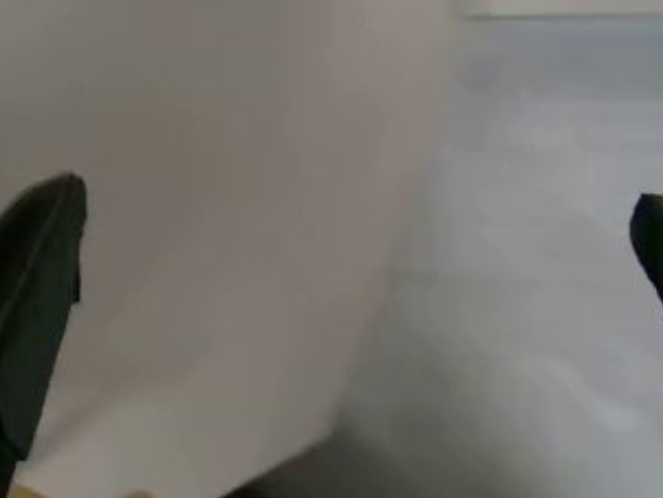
What is the depth value of the spot at pixel 653,164 in cm? Format: JSON
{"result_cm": 72.1}
Depth estimate for the spot at pixel 549,161, please. [cm] Format: JSON
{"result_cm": 73.6}
What is the distance between the camera and the spot at pixel 373,459 in cm? Format: JSON
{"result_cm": 73.7}
